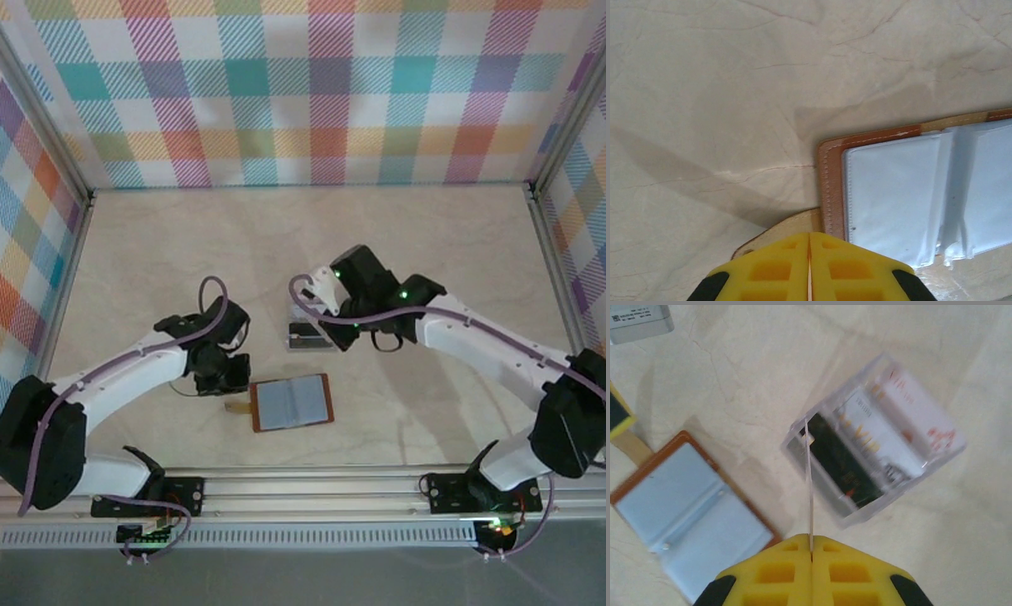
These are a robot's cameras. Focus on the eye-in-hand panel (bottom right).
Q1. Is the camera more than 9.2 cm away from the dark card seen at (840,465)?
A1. Yes

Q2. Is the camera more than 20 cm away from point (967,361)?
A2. Yes

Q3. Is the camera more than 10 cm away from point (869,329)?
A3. Yes

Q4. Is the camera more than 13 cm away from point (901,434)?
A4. Yes

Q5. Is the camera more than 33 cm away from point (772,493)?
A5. No

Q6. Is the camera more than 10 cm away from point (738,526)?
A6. Yes

